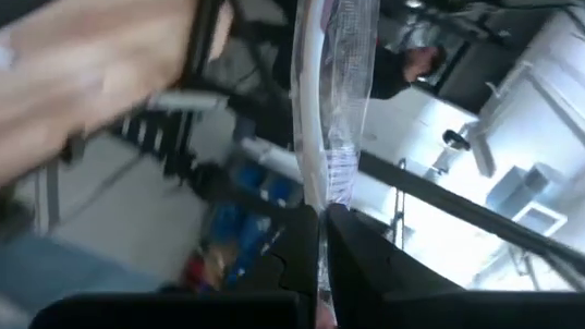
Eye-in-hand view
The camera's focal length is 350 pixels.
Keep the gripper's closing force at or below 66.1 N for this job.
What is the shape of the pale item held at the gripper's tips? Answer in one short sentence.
It is long and thin with a slight curve.
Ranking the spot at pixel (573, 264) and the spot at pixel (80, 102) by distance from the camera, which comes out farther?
the spot at pixel (573, 264)
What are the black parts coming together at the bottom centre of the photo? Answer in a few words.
The gripper's fingers
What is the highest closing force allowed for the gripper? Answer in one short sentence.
The highest closing force allowed is 66.1 N.
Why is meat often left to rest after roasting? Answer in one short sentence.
Resting helps the meat keep more of its juices when it is cut.
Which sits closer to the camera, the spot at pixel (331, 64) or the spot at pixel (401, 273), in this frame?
the spot at pixel (401, 273)
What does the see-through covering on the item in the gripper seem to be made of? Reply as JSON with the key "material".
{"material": "plastic"}
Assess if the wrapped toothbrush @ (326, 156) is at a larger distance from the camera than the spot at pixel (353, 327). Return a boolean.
true
